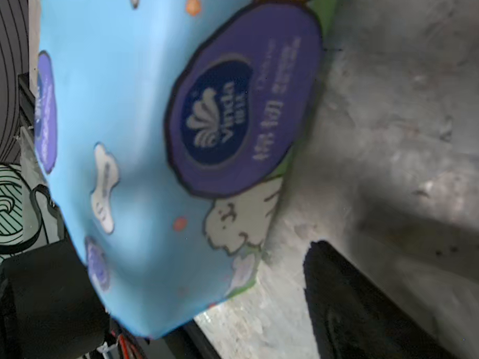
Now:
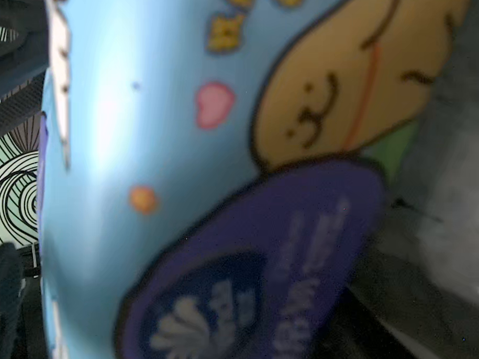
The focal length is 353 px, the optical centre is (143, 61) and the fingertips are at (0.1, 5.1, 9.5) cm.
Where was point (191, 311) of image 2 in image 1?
[211, 101]
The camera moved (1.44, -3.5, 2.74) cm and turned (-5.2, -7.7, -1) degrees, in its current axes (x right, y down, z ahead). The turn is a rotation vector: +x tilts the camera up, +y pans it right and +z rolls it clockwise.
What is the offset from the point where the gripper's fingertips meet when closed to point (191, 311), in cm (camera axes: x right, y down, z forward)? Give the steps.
Match in image 1: (211, 101)
Lens distortion: small
With the camera's turn undone = (211, 101) rotated by (5.2, 7.7, 1) degrees = (261, 71)
Shift in y = 71 - 311 = -240 px
Pixels from centre = 71 - 61 = 10 px
Depth = (focal length * move down - pixels from centre * move ahead) / shift = (353 * (-3.5) - 10 * 2.74) / (-240) = (-1235.5 - 27.4) / (-240) = -1262.9 / (-240) = 5.3 cm
Right of the camera ~ 0.7 cm
Down from the camera ~ 3.5 cm
From the fingertips = (right, down, depth) - fingertips = (0.7, 3.5, 5.3) - (0.1, 5.1, 9.5) = (0.6, -1.6, -4.2) cm
Between the fingers? no
